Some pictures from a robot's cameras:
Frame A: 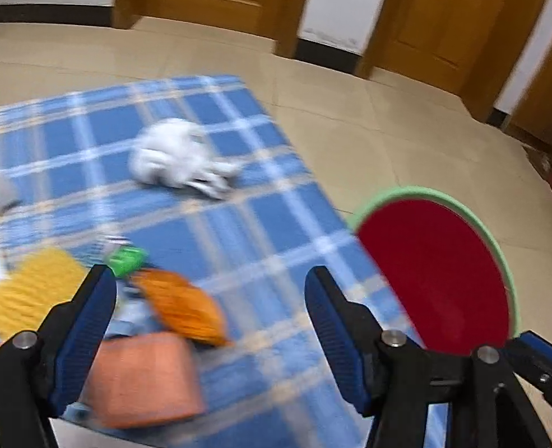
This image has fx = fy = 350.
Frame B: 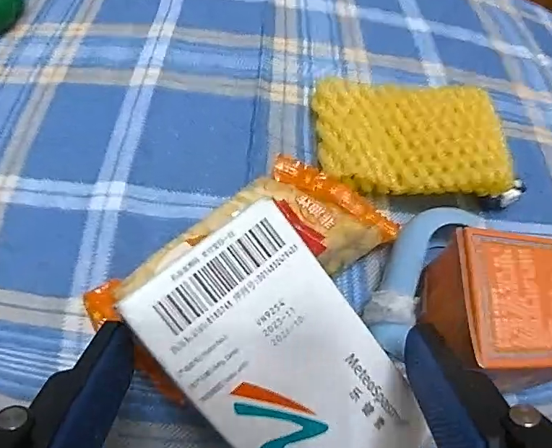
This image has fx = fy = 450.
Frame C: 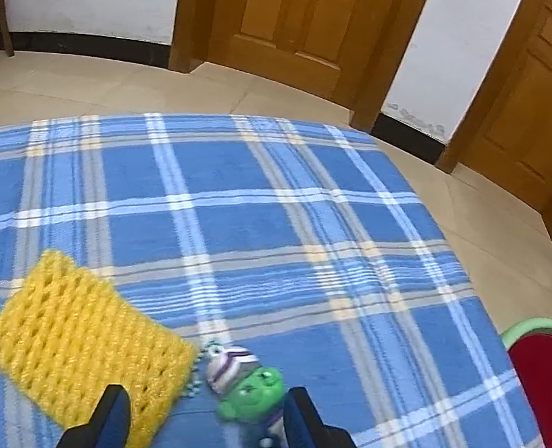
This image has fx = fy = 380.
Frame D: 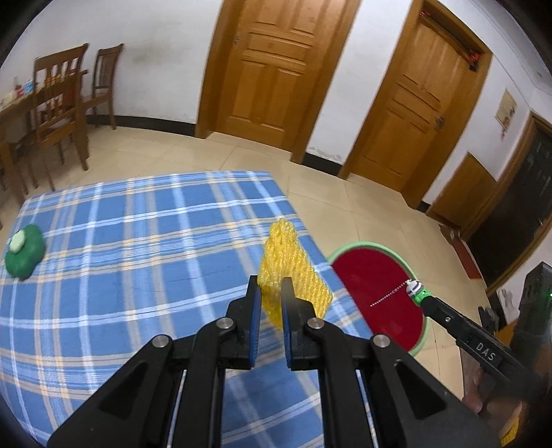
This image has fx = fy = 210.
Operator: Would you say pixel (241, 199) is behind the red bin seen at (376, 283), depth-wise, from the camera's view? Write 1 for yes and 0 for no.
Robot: 0
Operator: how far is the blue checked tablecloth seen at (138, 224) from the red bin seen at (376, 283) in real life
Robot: Approx. 48.7 cm.
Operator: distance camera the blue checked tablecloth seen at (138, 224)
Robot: Approx. 26.2 cm.
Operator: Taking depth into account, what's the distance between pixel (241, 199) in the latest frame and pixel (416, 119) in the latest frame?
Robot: Approx. 207.4 cm.
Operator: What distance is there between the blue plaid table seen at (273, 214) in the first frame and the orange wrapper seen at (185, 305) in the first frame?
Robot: Approx. 11.5 cm.
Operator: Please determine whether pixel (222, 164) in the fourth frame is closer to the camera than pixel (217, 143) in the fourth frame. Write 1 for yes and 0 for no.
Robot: 1
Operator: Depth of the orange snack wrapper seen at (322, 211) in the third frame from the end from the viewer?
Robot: Approx. 14.8 cm.
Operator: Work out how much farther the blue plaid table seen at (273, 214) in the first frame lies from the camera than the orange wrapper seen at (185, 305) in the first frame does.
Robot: Approx. 8.9 cm.
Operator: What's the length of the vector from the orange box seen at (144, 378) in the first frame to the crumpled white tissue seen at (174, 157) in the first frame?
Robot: Approx. 16.0 cm.
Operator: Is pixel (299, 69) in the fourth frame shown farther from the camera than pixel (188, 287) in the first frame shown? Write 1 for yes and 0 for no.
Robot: 1
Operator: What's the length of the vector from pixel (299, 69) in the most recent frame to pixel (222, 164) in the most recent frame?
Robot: Approx. 104.0 cm.
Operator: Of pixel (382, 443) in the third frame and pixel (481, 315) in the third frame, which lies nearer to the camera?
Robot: Pixel (382, 443) in the third frame.
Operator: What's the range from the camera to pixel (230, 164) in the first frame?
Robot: Approx. 27.2 cm.
